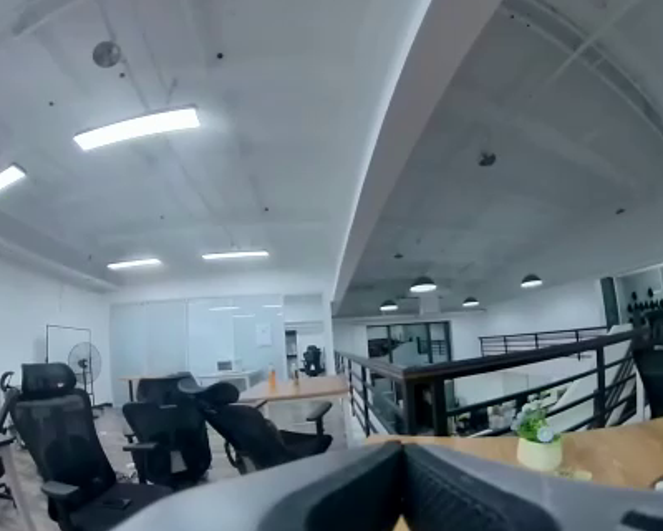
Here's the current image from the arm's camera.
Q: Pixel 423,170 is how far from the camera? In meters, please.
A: 3.399 meters
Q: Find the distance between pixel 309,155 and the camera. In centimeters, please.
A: 342.0 centimeters
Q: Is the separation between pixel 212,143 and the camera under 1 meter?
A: no
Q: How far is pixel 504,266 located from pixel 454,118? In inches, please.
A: 196.9 inches
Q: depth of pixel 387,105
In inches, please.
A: 42.9 inches
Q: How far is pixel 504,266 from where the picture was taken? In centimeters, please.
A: 581.4 centimeters
